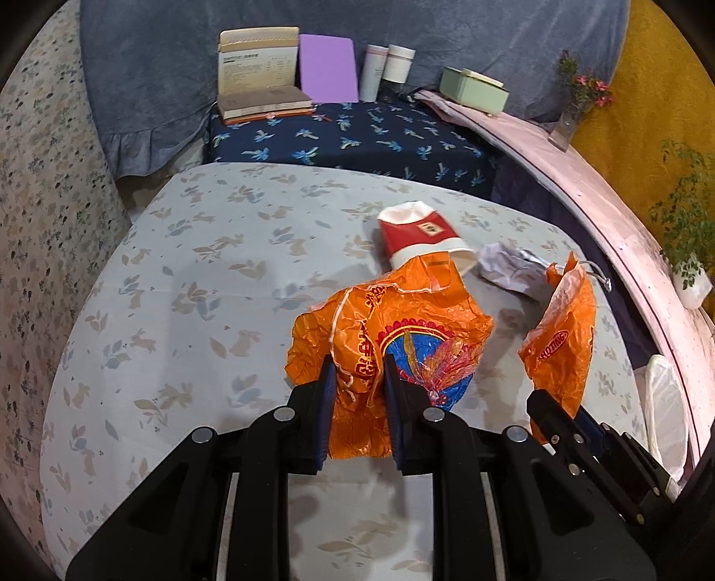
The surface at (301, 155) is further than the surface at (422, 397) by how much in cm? 33
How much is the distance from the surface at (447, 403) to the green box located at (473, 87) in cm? 85
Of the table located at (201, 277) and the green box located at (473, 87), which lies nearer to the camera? table
